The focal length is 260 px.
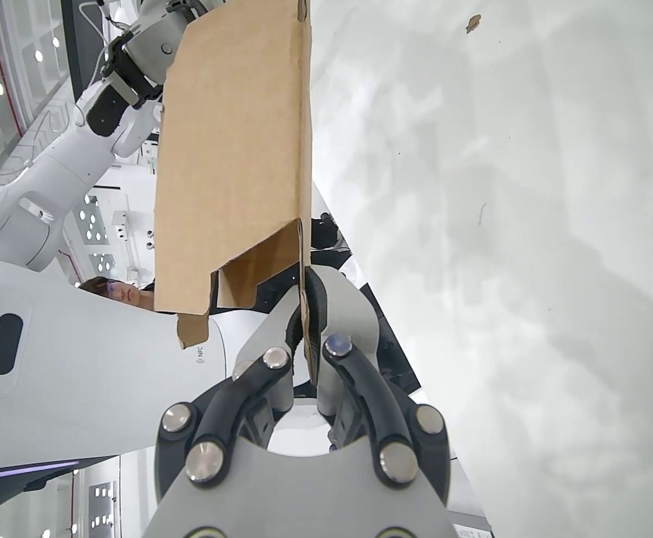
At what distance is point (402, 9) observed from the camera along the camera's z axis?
27.0cm

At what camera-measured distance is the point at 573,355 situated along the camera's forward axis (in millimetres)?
161

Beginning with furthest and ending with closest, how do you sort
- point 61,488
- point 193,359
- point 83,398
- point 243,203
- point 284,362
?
point 61,488, point 193,359, point 83,398, point 243,203, point 284,362

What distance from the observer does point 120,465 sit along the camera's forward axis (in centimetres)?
315.9

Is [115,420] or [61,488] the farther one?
[61,488]

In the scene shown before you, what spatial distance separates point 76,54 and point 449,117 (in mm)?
900

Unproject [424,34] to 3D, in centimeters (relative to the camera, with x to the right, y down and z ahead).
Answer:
(9.6, -23.1, 25.0)

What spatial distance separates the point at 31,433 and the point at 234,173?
35.5cm

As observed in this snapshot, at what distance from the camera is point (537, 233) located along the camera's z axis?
17.8 cm

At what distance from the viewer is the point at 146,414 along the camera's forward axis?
32.5 cm

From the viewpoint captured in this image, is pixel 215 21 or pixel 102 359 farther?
pixel 102 359

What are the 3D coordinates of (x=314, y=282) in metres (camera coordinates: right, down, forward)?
(-0.006, 0.007, 0.106)

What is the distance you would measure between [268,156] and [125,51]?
0.688ft

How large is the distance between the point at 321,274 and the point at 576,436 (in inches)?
7.71

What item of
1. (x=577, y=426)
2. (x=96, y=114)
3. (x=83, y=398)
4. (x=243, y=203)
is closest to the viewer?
(x=243, y=203)

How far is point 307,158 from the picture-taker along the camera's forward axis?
4.11 inches

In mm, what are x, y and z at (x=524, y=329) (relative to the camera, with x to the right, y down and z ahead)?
(140, 44, 186)

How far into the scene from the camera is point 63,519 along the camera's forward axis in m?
2.693

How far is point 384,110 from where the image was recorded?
11.87 inches

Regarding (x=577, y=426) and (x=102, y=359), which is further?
(x=102, y=359)

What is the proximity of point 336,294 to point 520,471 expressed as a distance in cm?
21.4

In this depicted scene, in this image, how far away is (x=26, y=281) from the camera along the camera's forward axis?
0.921 ft

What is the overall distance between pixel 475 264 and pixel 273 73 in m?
0.198
